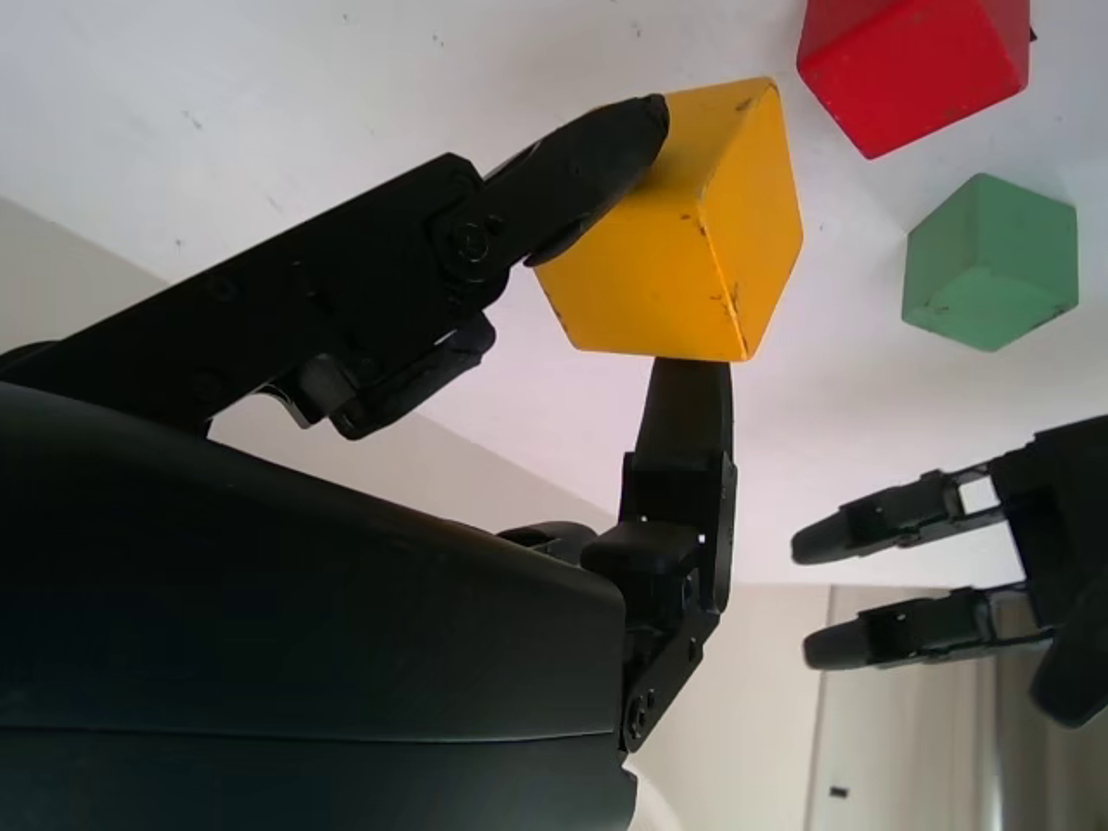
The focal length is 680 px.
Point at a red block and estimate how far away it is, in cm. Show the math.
Location: (911, 68)
Opposite edges: (804, 79), (1027, 79)
Size in pixels = 1027 - 804 = 223 px
Physical size ≈ 6.2 cm
Depth = focal length × physical size / size in pixels = 680 × 6.2 / 223 = 18.9 cm
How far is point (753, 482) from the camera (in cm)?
62.8
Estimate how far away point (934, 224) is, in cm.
30.1
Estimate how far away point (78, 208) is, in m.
0.470
